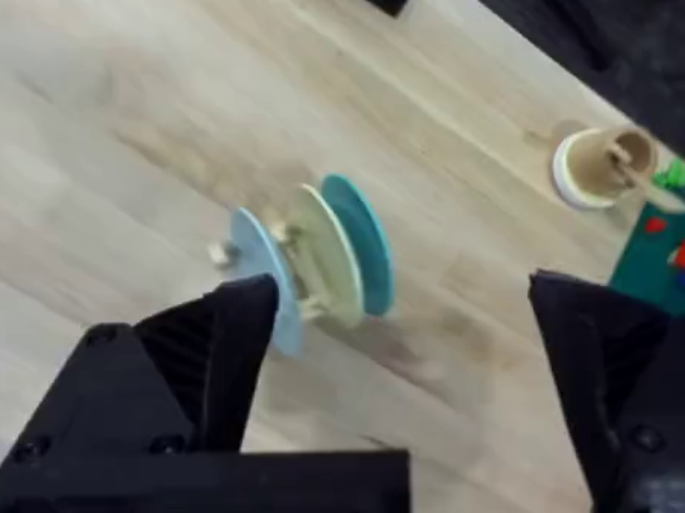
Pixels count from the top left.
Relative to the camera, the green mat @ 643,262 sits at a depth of 547 millimeters.
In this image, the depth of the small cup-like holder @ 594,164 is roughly 486 millimeters.
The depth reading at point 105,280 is 460 millimeters.
